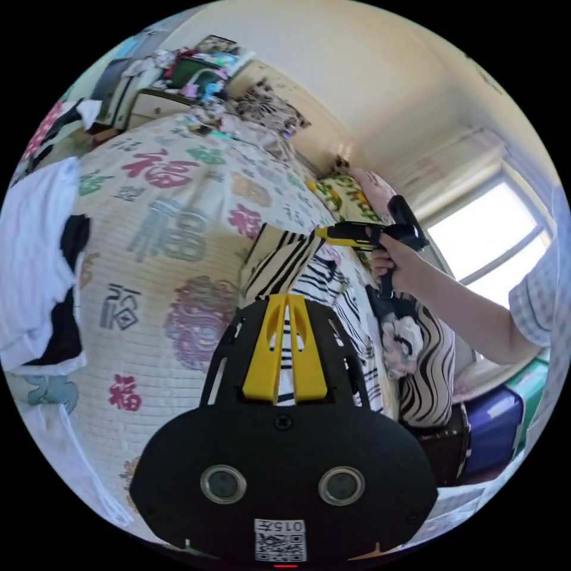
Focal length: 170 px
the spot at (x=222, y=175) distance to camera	40.1 cm
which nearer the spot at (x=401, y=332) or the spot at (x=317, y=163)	the spot at (x=401, y=332)
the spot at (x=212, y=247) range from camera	29.8 cm
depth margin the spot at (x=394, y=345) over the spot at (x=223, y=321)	39.2 cm
